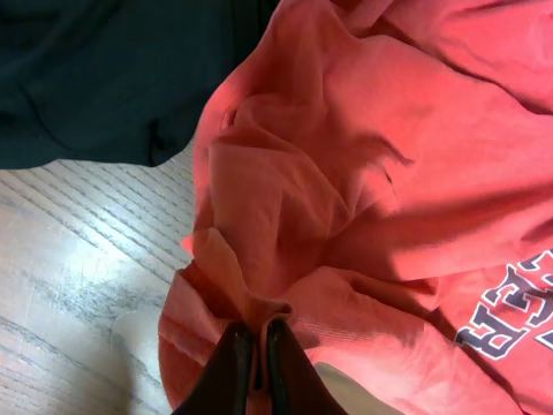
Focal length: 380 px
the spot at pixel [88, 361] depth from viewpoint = 235 mm
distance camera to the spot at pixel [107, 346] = 236 mm
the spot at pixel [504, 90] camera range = 223 mm
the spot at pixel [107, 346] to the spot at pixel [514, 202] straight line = 274 mm
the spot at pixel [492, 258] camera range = 243 mm
